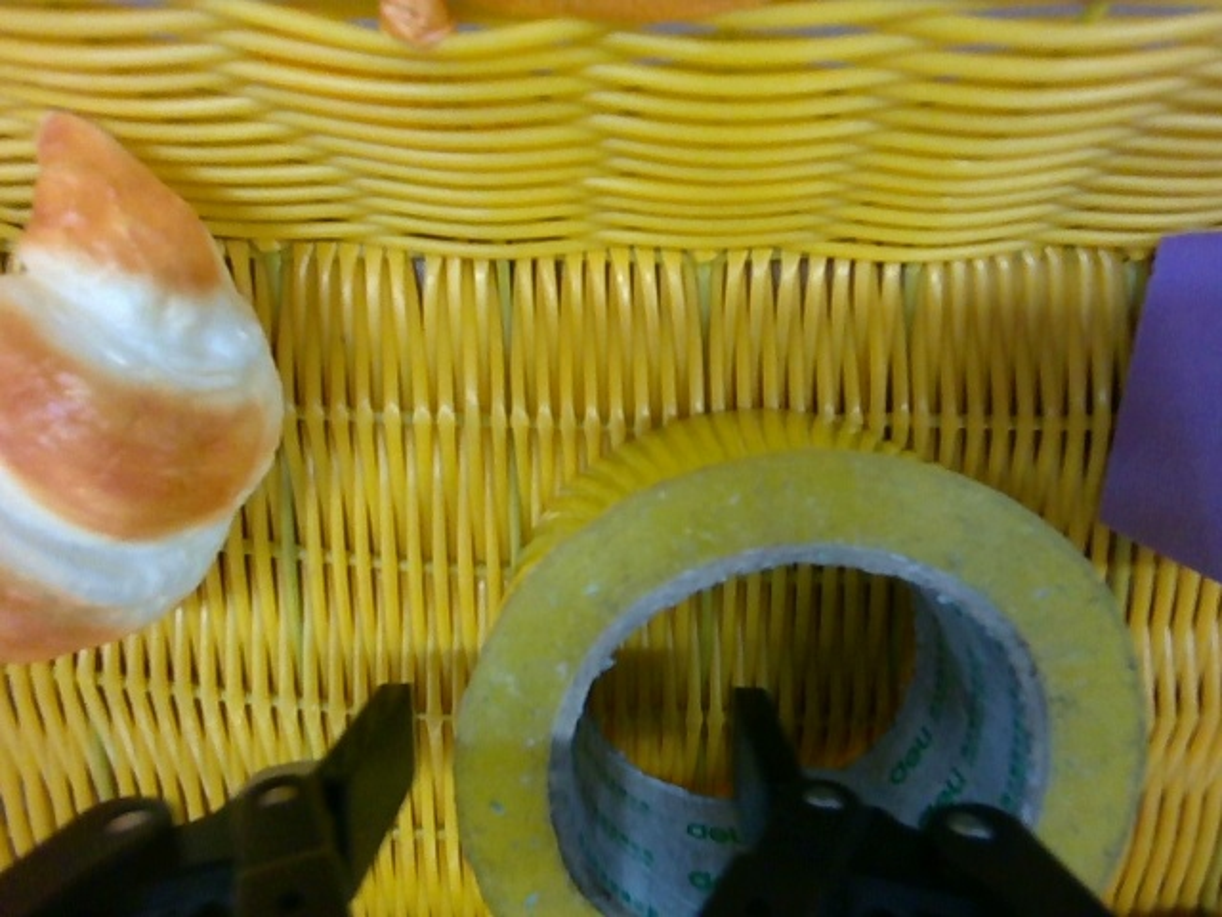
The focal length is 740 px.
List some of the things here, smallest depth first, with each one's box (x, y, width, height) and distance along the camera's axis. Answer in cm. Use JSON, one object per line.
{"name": "croissant bread", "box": [0, 113, 283, 550], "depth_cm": 11.1}
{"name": "yellow tape roll", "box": [456, 413, 688, 502], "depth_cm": 12.2}
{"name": "purple block", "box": [1102, 233, 120, 348], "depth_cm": 14.1}
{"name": "yellow wicker basket", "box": [0, 0, 1222, 917], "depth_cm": 15.1}

